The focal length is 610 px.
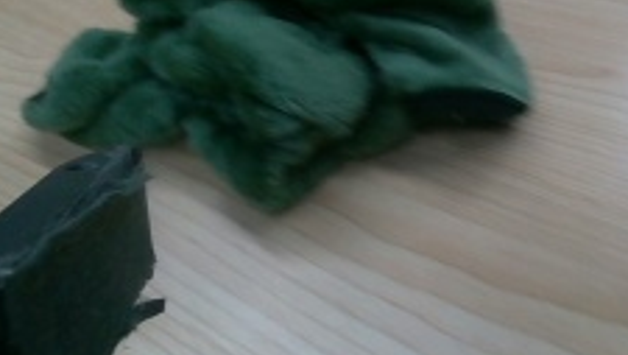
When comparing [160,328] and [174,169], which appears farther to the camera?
[174,169]

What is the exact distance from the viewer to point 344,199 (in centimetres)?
21.6

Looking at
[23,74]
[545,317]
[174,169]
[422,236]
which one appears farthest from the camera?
[23,74]

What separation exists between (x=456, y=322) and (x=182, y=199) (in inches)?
4.25

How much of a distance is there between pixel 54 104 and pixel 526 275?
7.13 inches

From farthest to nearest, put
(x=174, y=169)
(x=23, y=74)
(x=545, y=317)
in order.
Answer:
(x=23, y=74)
(x=174, y=169)
(x=545, y=317)

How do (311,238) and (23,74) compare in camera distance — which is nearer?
(311,238)

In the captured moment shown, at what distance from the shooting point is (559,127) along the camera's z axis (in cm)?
22.4

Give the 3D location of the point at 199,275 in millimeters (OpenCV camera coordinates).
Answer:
(-37, 32, 205)

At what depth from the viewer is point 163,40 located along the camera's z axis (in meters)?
0.21

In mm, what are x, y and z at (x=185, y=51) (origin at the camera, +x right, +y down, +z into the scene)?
(-42, -42, 205)

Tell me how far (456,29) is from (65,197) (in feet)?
0.53

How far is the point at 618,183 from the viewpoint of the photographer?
20.3 centimetres

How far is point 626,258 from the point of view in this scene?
0.18 m

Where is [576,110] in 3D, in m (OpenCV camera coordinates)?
(0.103, -0.026, 0.228)

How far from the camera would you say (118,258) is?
8.3 centimetres

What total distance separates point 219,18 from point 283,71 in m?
0.03

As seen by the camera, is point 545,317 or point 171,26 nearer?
point 545,317

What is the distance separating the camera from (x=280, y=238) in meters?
0.21

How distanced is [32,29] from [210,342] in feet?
0.72

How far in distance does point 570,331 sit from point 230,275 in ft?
0.35

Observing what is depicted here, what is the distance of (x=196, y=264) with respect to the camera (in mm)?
209

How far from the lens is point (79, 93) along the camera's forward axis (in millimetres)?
232
